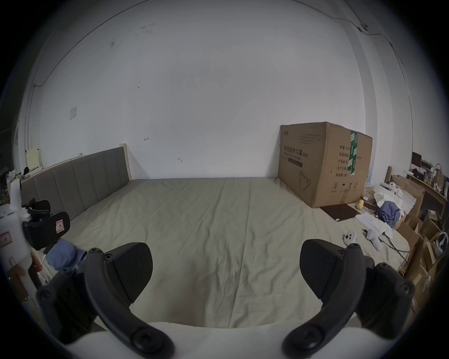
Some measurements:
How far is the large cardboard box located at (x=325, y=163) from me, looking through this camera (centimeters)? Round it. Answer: approximately 57 cm
